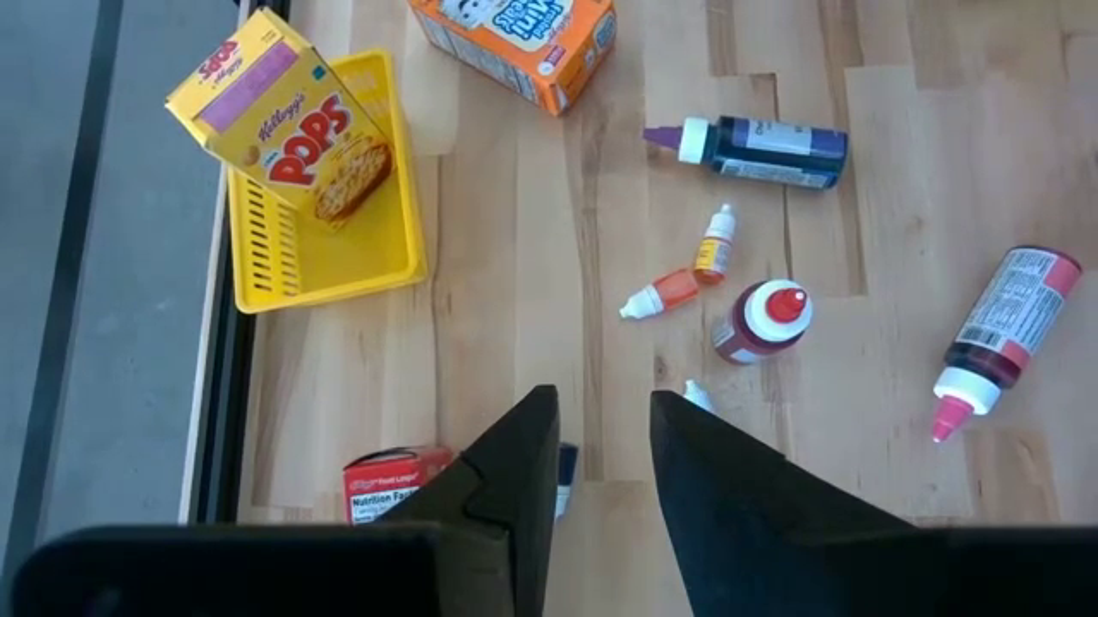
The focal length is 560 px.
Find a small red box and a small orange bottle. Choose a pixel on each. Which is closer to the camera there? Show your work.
Small red box: pixel (390, 472), depth ≈ 27.9 cm
Small orange bottle: pixel (714, 251), depth ≈ 33.5 cm
Compare the depths: 27.9 < 33.5
Closer: small red box
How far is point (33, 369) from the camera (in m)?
1.368
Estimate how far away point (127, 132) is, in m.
1.445
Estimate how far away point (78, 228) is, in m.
1.418
